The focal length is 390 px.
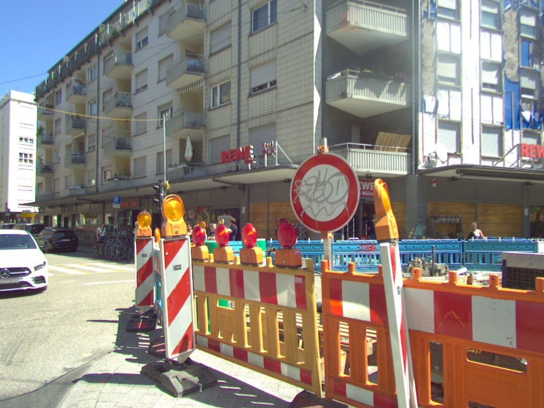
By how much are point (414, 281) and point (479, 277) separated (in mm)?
2092

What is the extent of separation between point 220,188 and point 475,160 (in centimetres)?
1134

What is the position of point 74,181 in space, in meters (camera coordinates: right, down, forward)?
(-16.91, -1.87, 32.51)

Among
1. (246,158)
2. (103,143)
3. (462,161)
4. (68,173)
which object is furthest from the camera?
(68,173)

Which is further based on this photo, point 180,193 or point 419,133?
point 180,193

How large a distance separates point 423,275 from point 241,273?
5793mm

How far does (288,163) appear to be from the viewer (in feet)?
53.4

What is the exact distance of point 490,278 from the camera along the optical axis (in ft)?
42.0

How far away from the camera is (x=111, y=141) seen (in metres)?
24.9

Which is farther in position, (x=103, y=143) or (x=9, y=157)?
(x=9, y=157)

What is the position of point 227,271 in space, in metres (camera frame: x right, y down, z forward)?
(-1.23, 1.79, 10.63)

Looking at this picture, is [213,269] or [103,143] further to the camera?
[103,143]

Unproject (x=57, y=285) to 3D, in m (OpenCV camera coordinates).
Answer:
(-5.77, 2.12, 10.09)

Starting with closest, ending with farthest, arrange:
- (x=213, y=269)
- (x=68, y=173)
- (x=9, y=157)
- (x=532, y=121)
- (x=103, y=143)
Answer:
(x=213, y=269) < (x=532, y=121) < (x=103, y=143) < (x=68, y=173) < (x=9, y=157)

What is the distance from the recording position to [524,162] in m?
18.9

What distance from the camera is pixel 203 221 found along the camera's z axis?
20.4 m

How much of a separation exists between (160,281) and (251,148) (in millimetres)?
6537

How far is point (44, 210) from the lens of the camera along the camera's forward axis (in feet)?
120

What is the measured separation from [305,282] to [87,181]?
2412 cm

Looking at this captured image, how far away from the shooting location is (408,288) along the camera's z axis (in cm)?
1063

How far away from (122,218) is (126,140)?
547cm

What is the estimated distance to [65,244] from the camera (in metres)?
22.9

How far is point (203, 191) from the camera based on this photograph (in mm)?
20501
